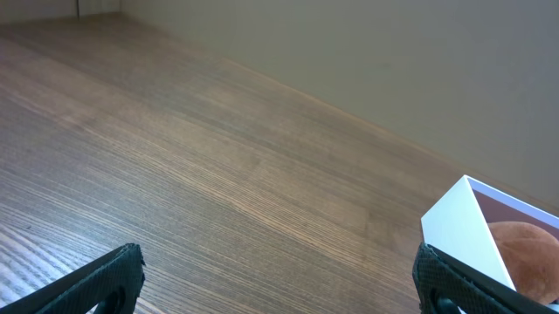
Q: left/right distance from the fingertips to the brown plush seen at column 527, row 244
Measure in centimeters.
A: 27.0 right
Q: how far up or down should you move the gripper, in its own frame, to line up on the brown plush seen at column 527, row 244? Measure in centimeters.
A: 14.8 down
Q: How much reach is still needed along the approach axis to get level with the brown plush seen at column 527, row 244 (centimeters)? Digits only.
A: 16.3
